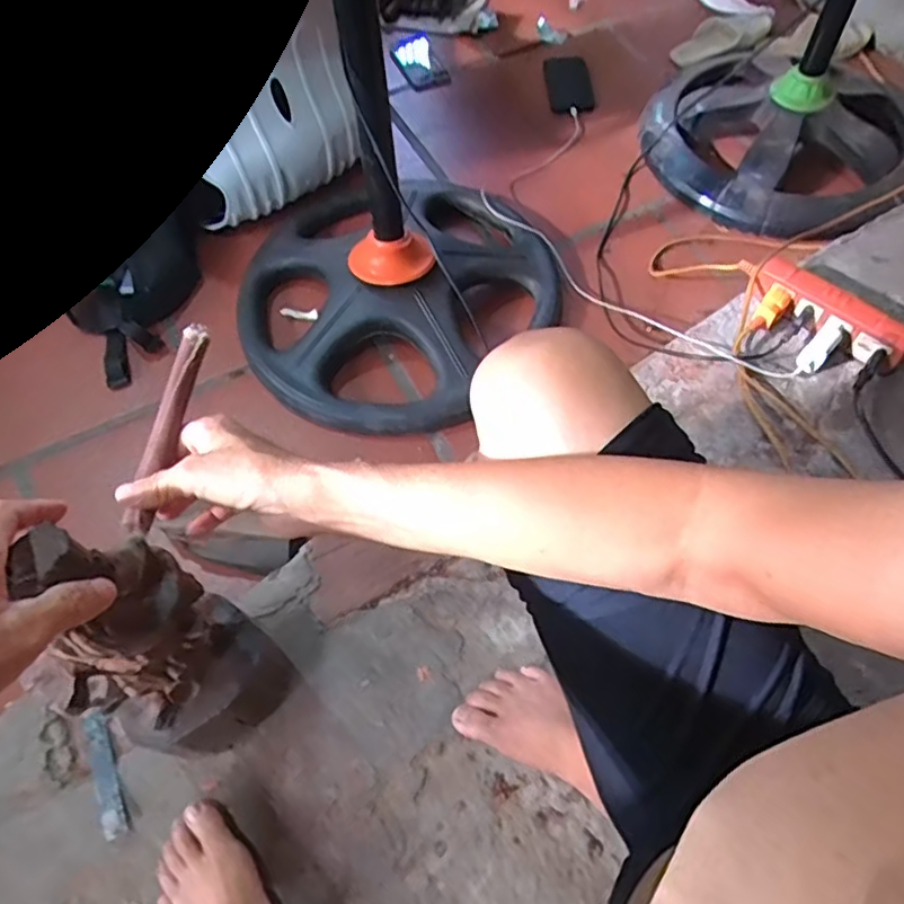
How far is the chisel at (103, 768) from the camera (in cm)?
61.1
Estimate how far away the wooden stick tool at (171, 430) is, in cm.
41.3
